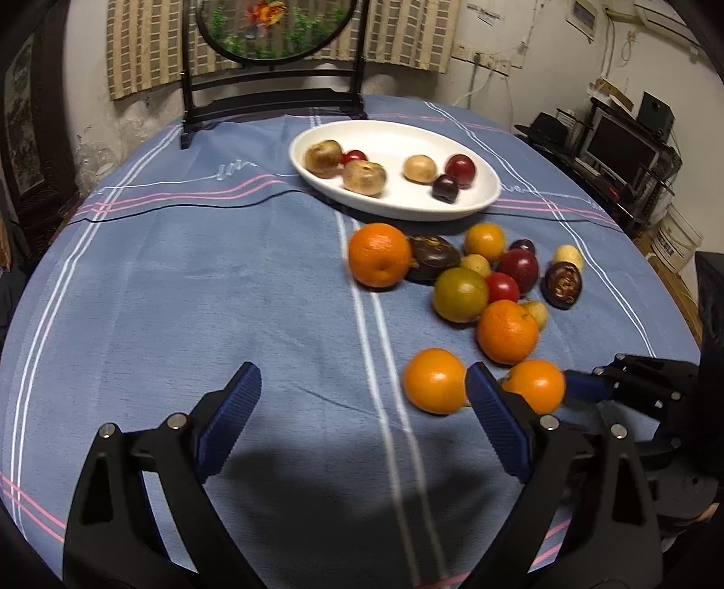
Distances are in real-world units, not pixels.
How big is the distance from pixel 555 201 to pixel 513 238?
0.580 ft

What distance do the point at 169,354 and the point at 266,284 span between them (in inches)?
3.44

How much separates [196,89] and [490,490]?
66.6 centimetres

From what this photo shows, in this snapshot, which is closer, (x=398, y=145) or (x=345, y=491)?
(x=345, y=491)

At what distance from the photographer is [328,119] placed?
48.2 centimetres

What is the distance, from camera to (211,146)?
0.357 metres

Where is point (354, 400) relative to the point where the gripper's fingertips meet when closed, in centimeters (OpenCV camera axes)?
(-0.4, 2.8, 1.6)

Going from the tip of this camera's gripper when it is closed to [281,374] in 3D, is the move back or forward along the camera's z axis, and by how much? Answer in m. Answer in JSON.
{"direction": "forward", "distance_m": 0.022}

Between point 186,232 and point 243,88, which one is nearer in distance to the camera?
point 186,232

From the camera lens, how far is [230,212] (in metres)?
0.246

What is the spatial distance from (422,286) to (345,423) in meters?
0.120

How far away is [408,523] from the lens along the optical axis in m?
0.099

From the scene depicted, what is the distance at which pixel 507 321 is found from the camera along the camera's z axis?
155mm

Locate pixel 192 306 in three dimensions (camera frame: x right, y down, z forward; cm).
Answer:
(-12.2, 1.4, 17.3)

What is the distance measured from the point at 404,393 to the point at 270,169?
0.288 metres

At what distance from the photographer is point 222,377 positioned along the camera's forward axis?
0.145 metres

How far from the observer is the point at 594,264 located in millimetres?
263

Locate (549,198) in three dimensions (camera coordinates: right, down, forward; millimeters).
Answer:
(291, -138, 345)

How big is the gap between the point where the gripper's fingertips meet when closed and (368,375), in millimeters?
34

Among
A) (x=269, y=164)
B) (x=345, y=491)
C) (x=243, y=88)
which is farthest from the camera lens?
(x=243, y=88)

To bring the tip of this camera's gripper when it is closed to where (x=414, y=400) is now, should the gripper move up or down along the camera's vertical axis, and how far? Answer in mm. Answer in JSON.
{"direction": "down", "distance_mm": 25}

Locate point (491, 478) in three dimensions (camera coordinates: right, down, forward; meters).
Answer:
(0.073, 0.107, 0.116)

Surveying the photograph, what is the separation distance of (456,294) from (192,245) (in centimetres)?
21.8

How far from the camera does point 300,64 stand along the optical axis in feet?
2.740

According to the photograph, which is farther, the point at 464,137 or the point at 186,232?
the point at 464,137

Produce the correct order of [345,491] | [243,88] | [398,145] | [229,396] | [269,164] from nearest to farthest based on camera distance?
[229,396] → [345,491] → [269,164] → [398,145] → [243,88]

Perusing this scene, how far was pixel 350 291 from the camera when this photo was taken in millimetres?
200
